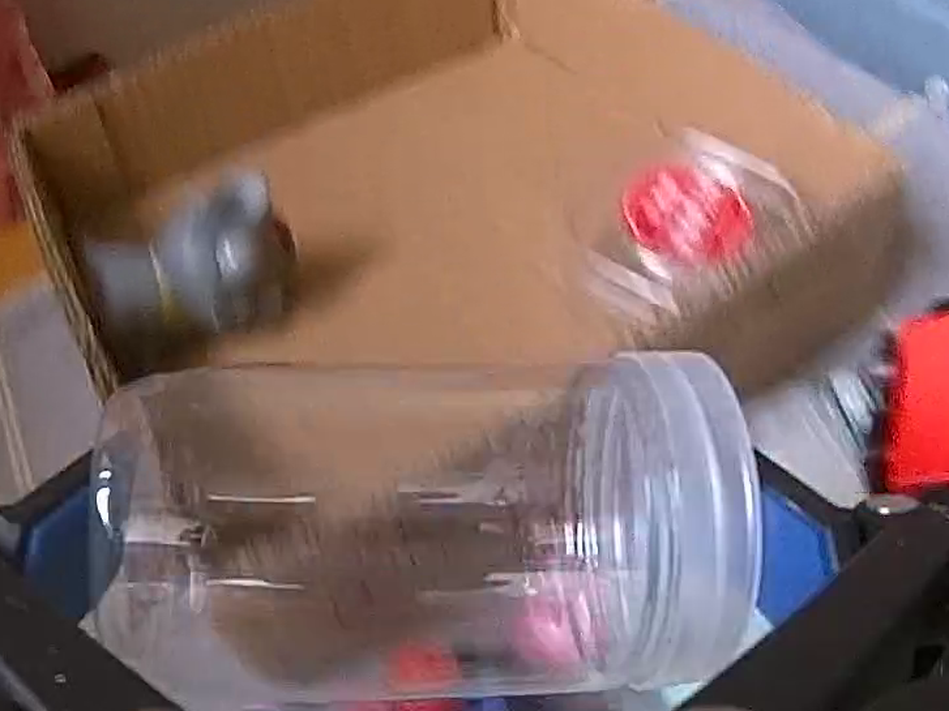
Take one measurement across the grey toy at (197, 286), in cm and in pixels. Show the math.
Real size ≈ 4.2 cm
Edges: (169, 219), (216, 331)
Size in the image = √((216 − 169)² + (331 − 219)²) = 121 px
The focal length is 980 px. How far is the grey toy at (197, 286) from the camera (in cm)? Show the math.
Distance from the camera = focal length × real size ÷ size in the image = 980 × 4.2 ÷ 121 = 34.0 cm
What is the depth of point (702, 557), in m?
0.113
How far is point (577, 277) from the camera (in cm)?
34.6
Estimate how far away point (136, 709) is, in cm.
6.2
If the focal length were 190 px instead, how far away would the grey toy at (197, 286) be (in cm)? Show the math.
Distance from the camera = focal length × real size ÷ size in the image = 190 × 4.2 ÷ 121 = 6.6 cm
